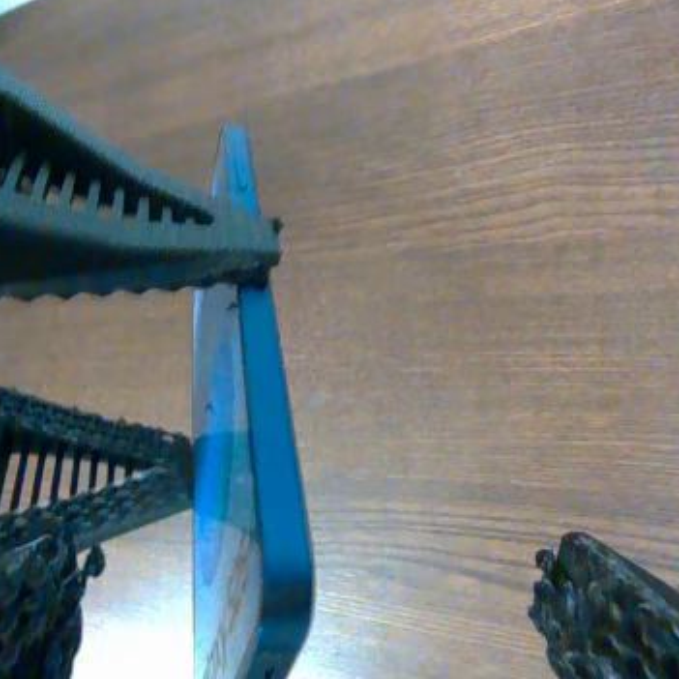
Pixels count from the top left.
- I'd like the distance from the camera to the phone. Answer in a sentence.
- The distance from the camera to the phone is 9 cm.
- For alignment with the phone, how should the TCP move across and up or down in its own frame? Answer in a sentence.
- Getting the TCP in line with the phone takes 1 cm left and 1 cm up.
